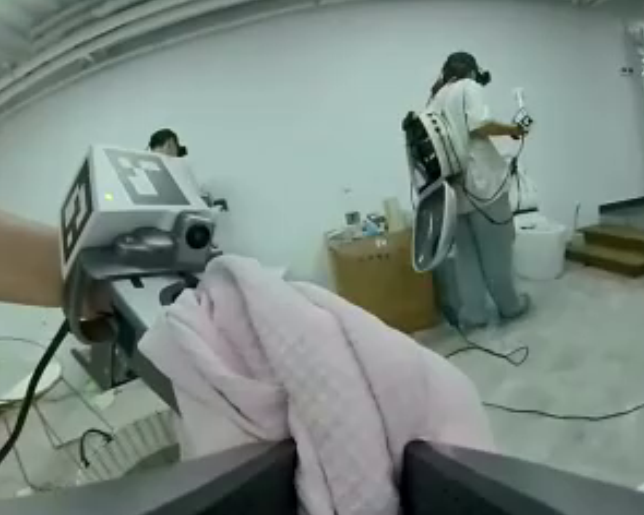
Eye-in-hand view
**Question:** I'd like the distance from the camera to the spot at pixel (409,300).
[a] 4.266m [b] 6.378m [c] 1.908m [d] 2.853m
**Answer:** c

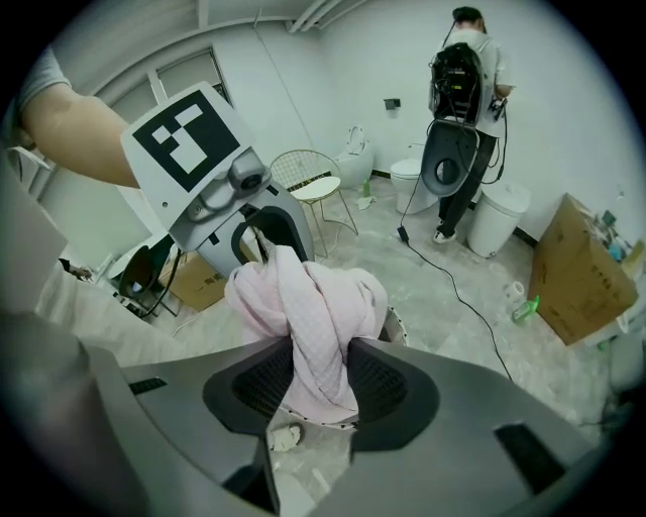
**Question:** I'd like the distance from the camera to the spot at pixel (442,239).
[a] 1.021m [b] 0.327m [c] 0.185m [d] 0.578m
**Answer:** a

